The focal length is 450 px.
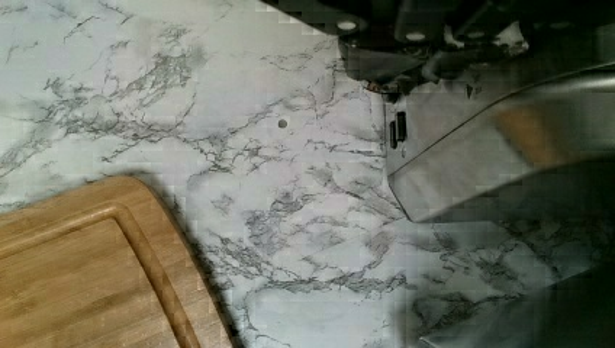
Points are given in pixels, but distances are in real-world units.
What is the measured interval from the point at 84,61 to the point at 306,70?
0.478 feet

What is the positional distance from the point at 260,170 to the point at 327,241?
0.063m

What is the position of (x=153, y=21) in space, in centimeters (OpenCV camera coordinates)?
(-10.9, -10.0, 30.2)

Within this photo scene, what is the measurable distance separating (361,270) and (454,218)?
0.234 feet

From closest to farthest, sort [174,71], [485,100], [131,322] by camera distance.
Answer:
[485,100] < [131,322] < [174,71]

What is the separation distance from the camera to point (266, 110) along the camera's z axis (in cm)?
29.6

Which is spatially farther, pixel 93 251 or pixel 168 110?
pixel 168 110

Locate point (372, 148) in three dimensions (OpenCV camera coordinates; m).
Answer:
(0.038, -0.014, 0.296)

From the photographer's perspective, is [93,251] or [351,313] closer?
[93,251]

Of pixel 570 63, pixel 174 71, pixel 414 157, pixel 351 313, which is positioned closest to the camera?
pixel 570 63

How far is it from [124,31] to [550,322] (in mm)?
308

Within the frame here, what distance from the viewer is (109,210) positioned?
0.260 meters

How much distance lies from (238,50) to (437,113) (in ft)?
0.549

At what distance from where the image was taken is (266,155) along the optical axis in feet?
0.955

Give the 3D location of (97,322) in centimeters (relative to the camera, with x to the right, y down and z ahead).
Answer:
(-11.9, 8.5, 24.8)

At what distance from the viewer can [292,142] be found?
29.4 centimetres

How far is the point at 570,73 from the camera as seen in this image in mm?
121

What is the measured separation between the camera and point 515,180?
0.497 feet

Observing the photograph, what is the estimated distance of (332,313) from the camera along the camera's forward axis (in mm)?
274

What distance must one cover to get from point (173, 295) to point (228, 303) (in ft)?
0.114

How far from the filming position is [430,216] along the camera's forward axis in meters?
0.233

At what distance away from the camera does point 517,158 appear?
0.144 metres

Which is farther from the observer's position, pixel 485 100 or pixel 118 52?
pixel 118 52
